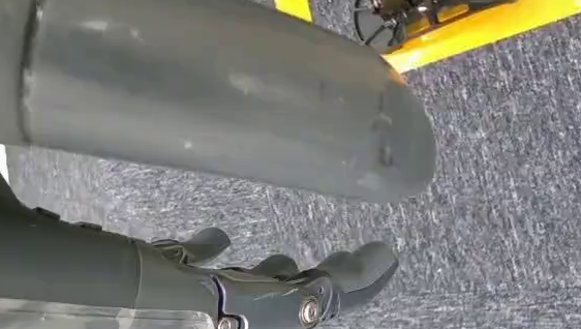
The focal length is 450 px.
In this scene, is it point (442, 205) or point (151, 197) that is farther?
point (151, 197)

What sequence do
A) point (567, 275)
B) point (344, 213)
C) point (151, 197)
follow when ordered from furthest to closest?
1. point (151, 197)
2. point (344, 213)
3. point (567, 275)

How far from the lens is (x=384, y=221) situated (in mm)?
599

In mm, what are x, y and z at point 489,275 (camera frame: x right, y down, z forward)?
(231, 129, 531)

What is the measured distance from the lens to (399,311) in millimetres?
596

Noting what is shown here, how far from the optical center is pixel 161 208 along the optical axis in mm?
842

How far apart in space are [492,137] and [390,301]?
9.85 inches

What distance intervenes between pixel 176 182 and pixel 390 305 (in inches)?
16.99

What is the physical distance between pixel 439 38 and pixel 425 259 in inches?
10.74

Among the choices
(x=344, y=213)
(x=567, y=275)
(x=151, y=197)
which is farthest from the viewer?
(x=151, y=197)

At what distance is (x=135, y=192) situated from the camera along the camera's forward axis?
34.75 inches

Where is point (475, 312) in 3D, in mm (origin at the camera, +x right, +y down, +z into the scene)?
(219, 176, 544)

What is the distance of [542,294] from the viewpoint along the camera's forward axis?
1.650 feet

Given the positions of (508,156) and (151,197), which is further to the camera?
(151,197)

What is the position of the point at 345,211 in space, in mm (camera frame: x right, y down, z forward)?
(76, 65, 628)

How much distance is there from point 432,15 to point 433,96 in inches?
3.80

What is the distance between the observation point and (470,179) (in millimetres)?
533

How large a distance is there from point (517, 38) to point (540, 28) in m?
0.023

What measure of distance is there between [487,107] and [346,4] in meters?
0.233

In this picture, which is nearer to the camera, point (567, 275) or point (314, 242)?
point (567, 275)

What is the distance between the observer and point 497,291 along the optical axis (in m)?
0.528

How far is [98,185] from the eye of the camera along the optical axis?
95.0 centimetres

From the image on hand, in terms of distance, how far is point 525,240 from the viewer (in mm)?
507
